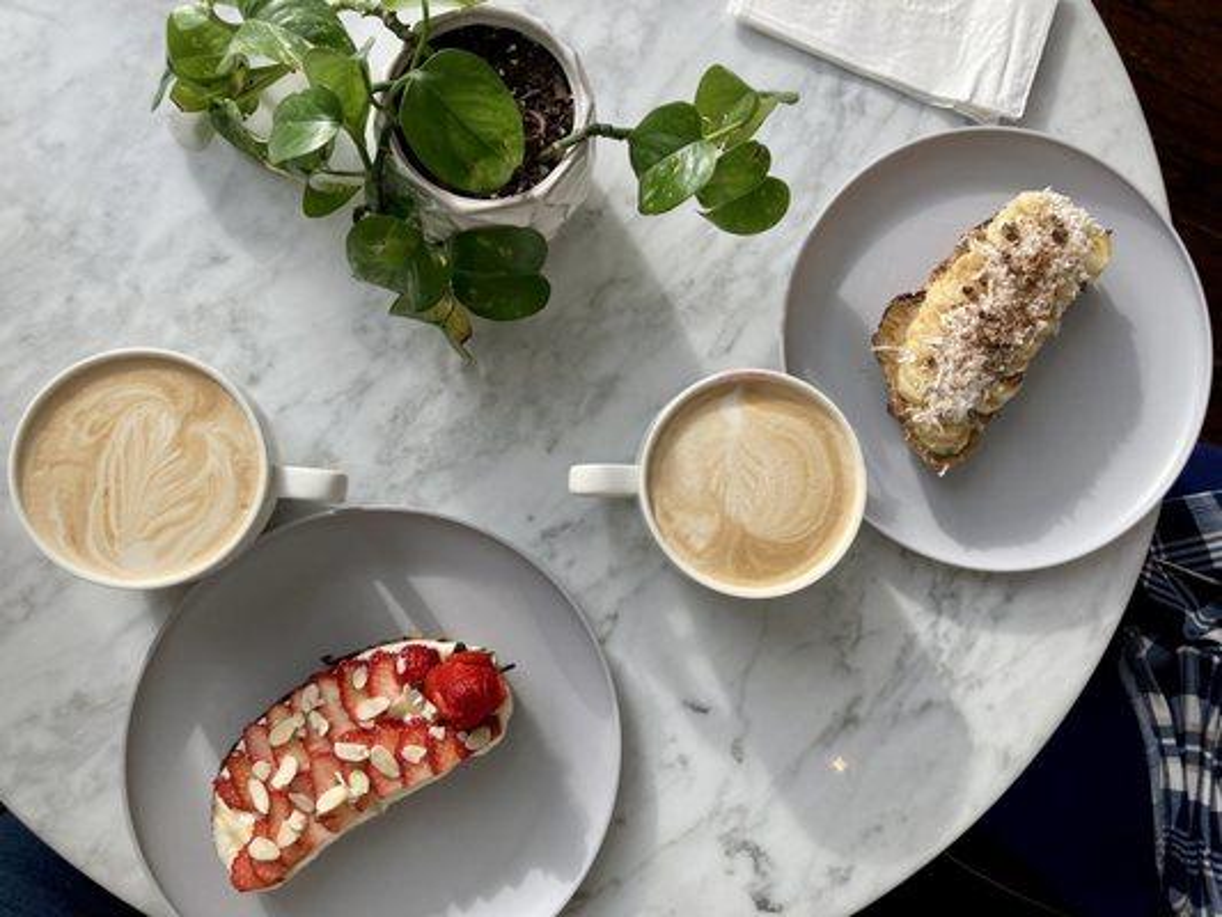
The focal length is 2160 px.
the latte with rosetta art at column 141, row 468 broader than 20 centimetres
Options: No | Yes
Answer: No
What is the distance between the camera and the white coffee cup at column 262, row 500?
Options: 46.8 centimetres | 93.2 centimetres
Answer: 93.2 centimetres
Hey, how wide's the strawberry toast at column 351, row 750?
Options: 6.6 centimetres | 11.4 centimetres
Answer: 6.6 centimetres
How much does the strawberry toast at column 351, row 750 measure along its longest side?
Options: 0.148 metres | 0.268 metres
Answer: 0.148 metres
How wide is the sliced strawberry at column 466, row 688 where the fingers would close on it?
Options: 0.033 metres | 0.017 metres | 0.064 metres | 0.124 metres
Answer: 0.033 metres
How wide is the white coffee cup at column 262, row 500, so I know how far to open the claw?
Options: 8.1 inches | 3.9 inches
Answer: 3.9 inches
